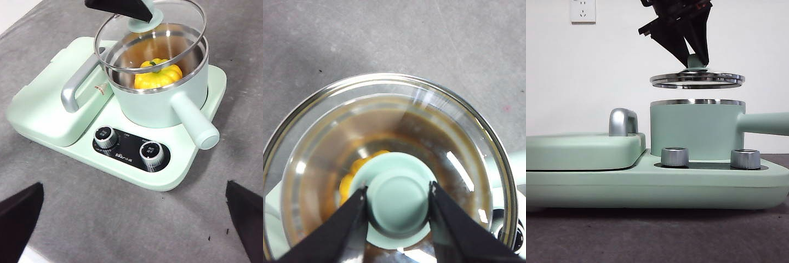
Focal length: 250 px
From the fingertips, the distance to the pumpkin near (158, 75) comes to 29.8 centimetres.
